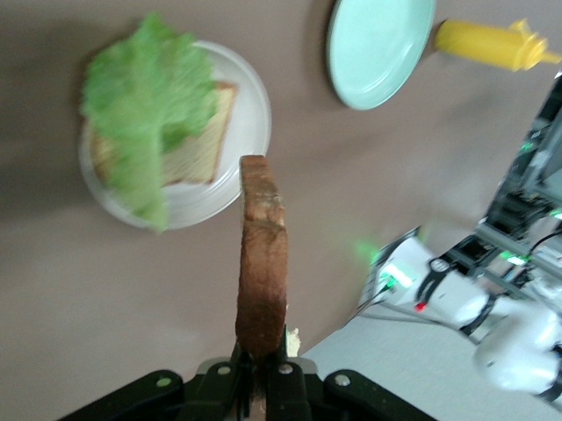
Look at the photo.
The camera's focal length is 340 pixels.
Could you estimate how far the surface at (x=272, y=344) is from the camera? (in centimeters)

12.6 cm

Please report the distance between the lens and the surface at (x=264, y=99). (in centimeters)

40.5 cm

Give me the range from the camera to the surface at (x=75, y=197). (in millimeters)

325 mm

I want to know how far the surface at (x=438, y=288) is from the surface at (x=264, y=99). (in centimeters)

65.7 cm

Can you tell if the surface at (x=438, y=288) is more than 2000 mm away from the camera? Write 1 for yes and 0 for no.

0

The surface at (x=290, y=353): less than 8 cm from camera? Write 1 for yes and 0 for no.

0

